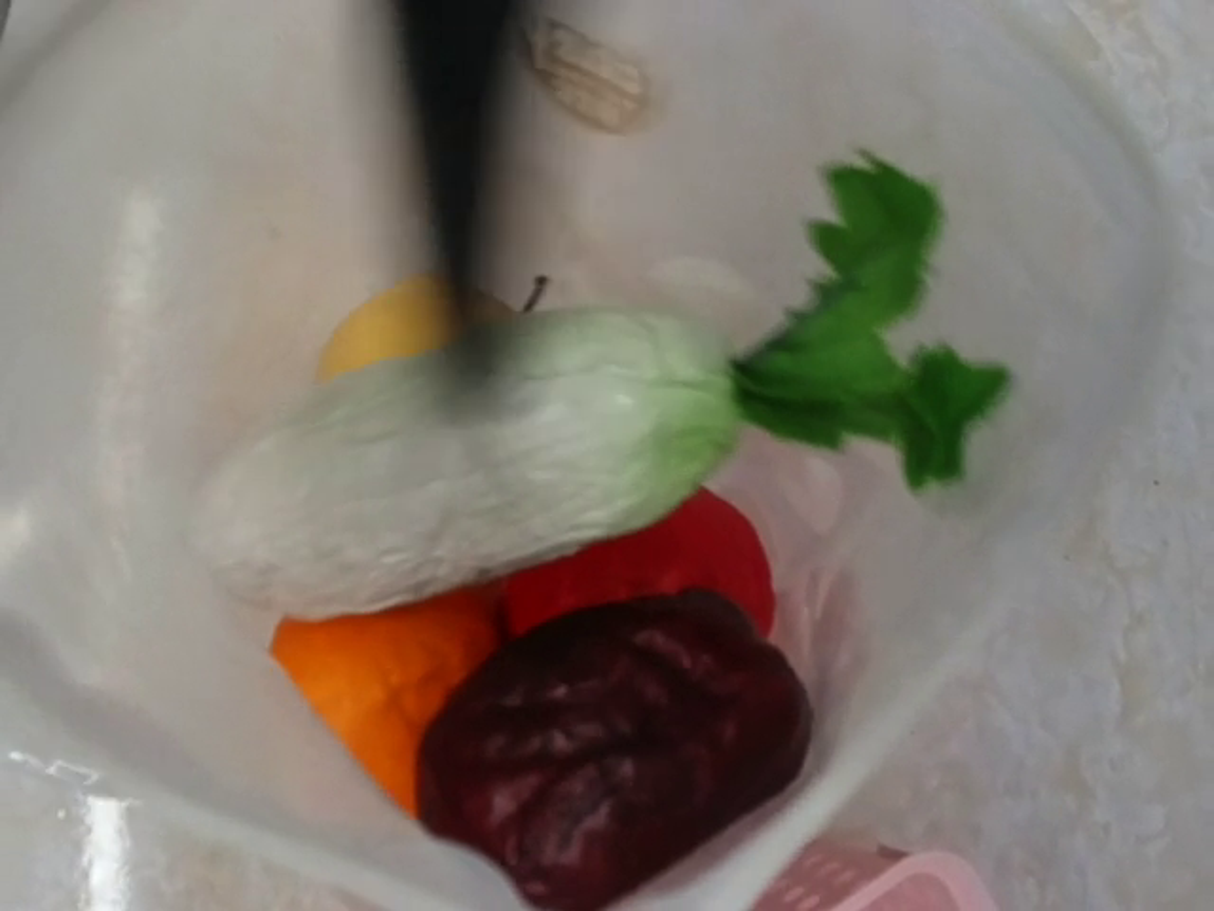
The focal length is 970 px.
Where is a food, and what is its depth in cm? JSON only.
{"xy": [634, 725], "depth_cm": 17.8}
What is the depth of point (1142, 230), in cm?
42.4
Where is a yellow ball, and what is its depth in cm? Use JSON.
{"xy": [414, 304], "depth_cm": 25.7}
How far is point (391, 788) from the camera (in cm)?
21.1
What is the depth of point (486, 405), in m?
0.18
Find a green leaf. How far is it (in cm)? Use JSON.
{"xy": [824, 384], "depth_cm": 17.6}
